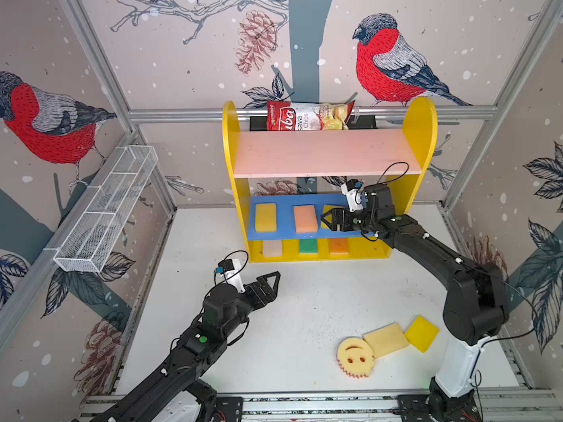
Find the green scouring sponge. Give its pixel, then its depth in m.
(307, 246), 1.067 m
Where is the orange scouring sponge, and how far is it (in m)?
(338, 246), 1.062 m
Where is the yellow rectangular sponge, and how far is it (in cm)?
(265, 217), 97.6 cm
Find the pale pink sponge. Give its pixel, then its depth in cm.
(271, 248), 104.8 cm
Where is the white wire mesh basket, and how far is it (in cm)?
(88, 244), 71.7 cm
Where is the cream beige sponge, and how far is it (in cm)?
(387, 339), 85.8 cm
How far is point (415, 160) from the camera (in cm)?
78.7
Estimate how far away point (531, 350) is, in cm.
84.6
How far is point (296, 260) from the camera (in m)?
1.063
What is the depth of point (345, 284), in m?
0.999
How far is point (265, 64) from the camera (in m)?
0.866
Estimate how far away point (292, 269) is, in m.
1.039
